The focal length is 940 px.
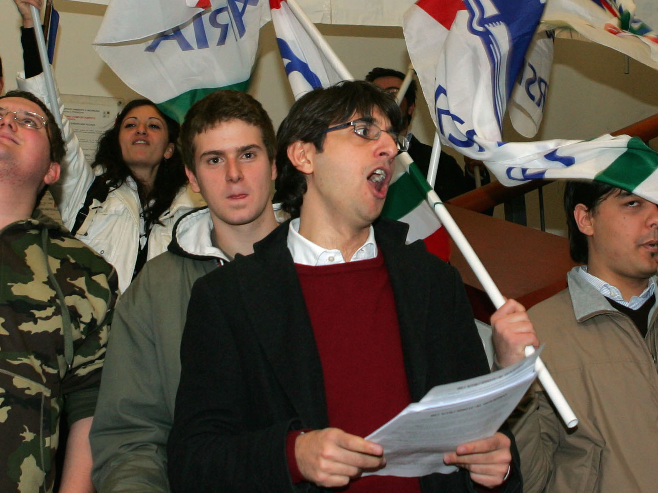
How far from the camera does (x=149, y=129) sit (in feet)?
12.3

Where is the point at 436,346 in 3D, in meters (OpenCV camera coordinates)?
(0.22, 0.20, 1.91)

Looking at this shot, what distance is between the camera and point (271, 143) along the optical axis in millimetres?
2544

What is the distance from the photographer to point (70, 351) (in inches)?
88.3

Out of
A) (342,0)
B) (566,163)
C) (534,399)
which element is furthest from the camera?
(342,0)

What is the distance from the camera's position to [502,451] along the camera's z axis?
171 centimetres

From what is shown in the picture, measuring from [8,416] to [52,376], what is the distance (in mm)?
158

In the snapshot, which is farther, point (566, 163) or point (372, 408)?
point (566, 163)

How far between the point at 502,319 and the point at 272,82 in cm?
406

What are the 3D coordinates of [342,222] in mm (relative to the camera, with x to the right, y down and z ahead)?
(30, -51, 2035)

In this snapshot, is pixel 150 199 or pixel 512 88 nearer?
pixel 512 88

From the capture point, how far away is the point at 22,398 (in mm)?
2099

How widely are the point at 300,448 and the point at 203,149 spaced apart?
1086 mm

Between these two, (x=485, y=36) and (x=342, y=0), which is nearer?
(x=485, y=36)

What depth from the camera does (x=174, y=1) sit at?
3.19 m

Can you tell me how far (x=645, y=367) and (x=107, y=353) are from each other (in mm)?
1344

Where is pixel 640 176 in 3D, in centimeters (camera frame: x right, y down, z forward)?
(82, -18, 249)

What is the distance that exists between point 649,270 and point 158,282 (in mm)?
1355

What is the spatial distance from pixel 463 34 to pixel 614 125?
14.0ft

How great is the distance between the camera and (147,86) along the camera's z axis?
3.27 meters

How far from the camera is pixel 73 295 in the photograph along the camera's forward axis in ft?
7.55

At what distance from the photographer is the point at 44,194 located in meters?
2.62

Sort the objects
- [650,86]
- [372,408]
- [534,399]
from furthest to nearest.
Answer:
[650,86] > [534,399] > [372,408]
